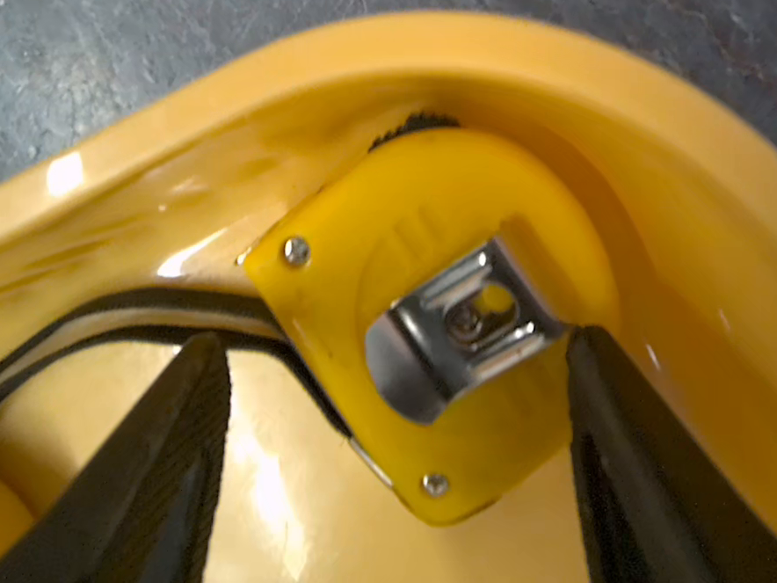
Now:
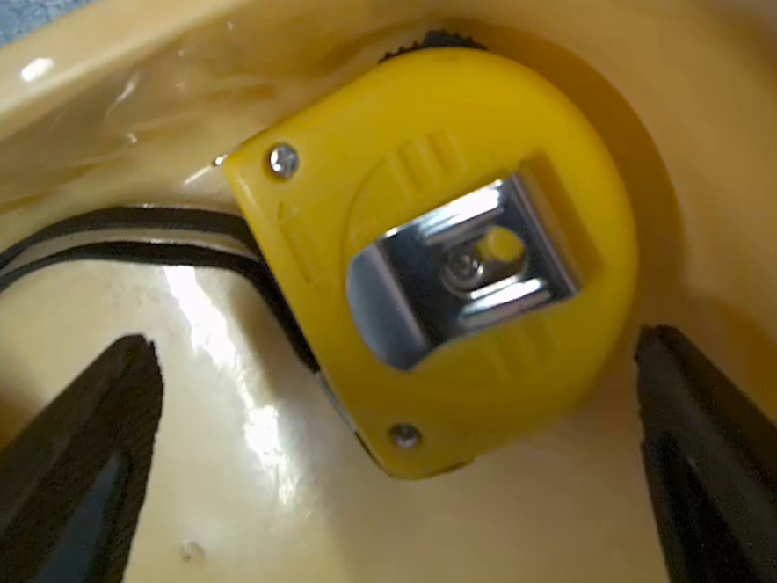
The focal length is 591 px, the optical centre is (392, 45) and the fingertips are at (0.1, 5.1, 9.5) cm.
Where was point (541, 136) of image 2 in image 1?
[516, 199]
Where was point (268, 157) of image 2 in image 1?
[282, 250]
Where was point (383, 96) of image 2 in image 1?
[376, 182]
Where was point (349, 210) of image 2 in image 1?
[359, 287]
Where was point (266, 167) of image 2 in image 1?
[282, 258]
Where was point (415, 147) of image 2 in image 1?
[409, 222]
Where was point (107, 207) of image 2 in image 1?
[137, 287]
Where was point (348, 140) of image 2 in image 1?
[350, 225]
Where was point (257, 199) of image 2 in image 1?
[276, 287]
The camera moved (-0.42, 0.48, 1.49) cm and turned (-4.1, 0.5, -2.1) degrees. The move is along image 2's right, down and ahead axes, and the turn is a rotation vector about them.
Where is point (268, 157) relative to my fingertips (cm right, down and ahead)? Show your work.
In image 1: (282, 250)
Lens distortion: small, but non-square pixels can throw off triangulation
Depth by eye ≈ 9.2 cm
Right of the camera = (x − centre x) × depth ÷ focal length = (268 − 392) × 9.2 ÷ 591 = -1.9 cm
Down from the camera = (y − centre y) × depth ÷ focal length = (157 − 45) × 9.2 ÷ 591 = 1.7 cm
Offset = (right, down, depth) − fingertips = (-1.9, 1.7, 9.2) − (0.1, 5.1, 9.5) = (-2.0, -3.4, -0.3) cm
Is that point where the fingertips would close? no
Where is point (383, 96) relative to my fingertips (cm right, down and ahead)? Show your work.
In image 1: (376, 182)
Lens distortion: small, but non-square pixels can throw off triangulation
Depth by eye ≈ 8.8 cm
Right of the camera = (x − centre x) × depth ÷ focal length = (383 − 392) × 8.8 ÷ 591 = -0.1 cm
Down from the camera = (y − centre y) × depth ÷ focal length = (96 − 45) × 8.8 ÷ 591 = 0.8 cm
Offset = (right, down, depth) − fingertips = (-0.1, 0.8, 8.8) − (0.1, 5.1, 9.5) = (-0.2, -4.3, -0.7) cm
Is that point where the fingertips would close? no
